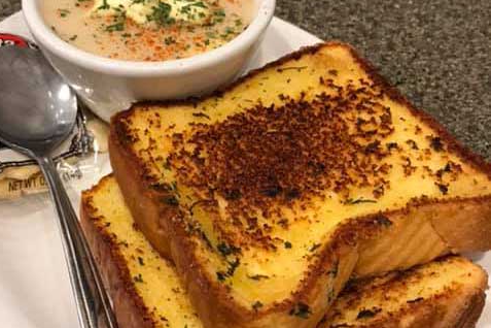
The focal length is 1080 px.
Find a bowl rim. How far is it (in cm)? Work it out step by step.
Position in the image: (147, 65)
Endpoints: (24, 9), (275, 3)
Apparent size = √((275 - 24)² + (9 - 3)²) = 251 px
True size ≈ 9.7 cm
Distance = focal length · true size / apparent size = 1080 · 9.7 / 251 = 41.7 cm
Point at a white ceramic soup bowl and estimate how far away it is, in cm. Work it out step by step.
Position in the image: (145, 76)
Endpoints: (34, 37), (271, 17)
Apparent size = √((271 - 34)² + (37 - 17)²) = 238 px
True size ≈ 9.2 cm
Distance = focal length · true size / apparent size = 1080 · 9.2 / 238 = 41.7 cm
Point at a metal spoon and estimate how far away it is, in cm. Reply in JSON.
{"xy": [36, 136], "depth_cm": 43.1}
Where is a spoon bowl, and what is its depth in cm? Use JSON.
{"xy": [24, 99], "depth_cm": 43.9}
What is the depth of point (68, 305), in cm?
39.2
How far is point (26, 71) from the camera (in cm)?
44.5
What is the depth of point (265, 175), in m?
0.39
